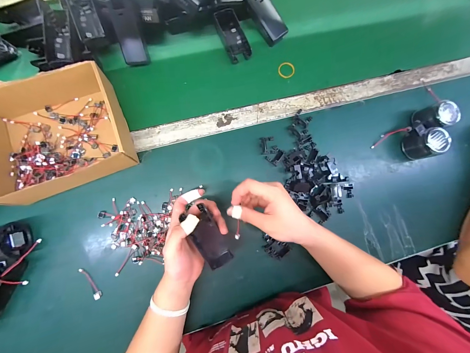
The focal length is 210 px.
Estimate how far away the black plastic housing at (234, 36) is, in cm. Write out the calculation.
Endpoints: (223, 9), (246, 59)
Real size ≈ 11.9 cm
Size in pixels = √((246 − 223)² + (59 − 9)²) = 55 px
Depth = focal length × real size ÷ size in pixels = 210 × 11.9 ÷ 55 = 45.4 cm
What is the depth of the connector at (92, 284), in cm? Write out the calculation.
Endpoints: (81, 268), (99, 299)
Real size ≈ 6.4 cm
Size in pixels = √((99 − 81)² + (299 − 268)²) = 36 px
Depth = focal length × real size ÷ size in pixels = 210 × 6.4 ÷ 36 = 37.3 cm
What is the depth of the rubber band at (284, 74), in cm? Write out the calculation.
Endpoints: (277, 70), (295, 70)
Real size ≈ 3.9 cm
Size in pixels = 295 − 277 = 18 px
Depth = focal length × real size ÷ size in pixels = 210 × 3.9 ÷ 18 = 45.5 cm
